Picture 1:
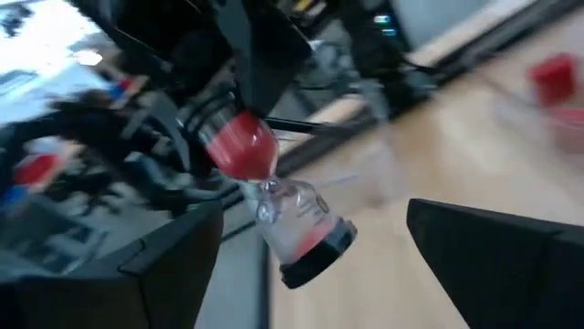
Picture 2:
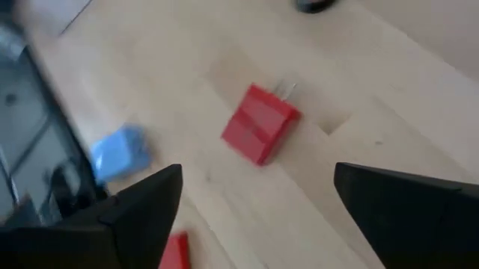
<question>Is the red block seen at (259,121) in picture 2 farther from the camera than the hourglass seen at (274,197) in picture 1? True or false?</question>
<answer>true</answer>
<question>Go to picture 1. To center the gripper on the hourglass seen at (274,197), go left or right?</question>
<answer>left</answer>
